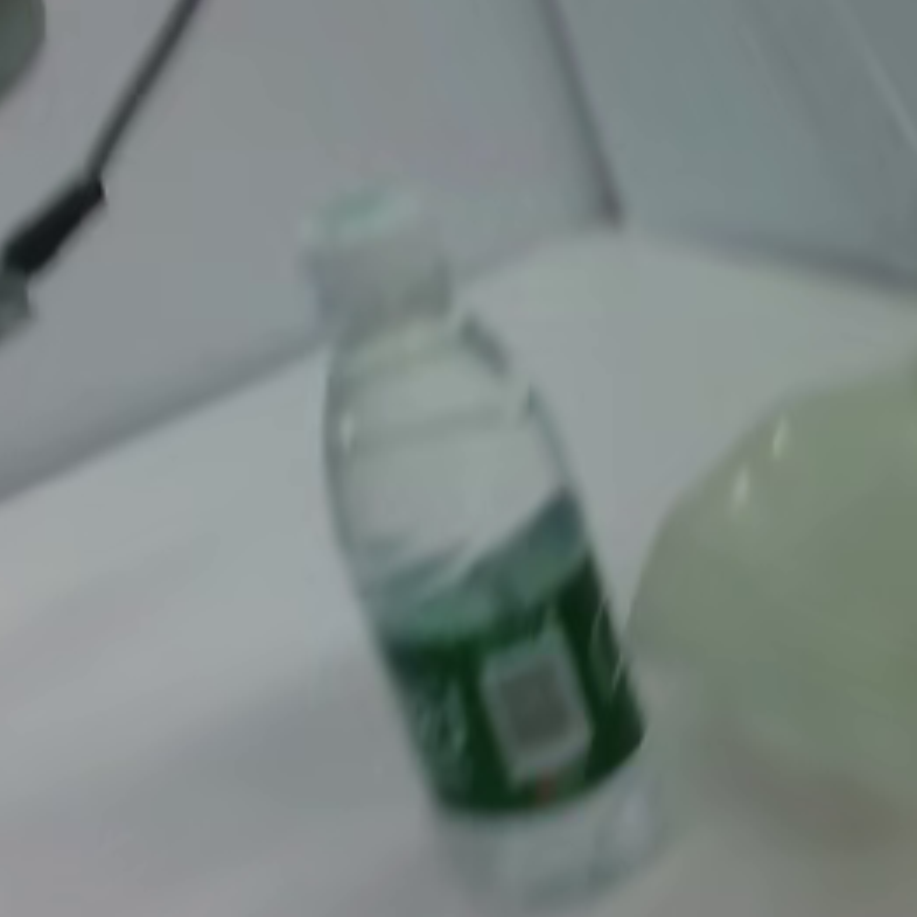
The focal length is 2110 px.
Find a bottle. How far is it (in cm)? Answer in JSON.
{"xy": [463, 537], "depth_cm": 49.9}
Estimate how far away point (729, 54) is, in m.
0.87
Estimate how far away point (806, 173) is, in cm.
86.2
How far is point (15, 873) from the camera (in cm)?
62.2
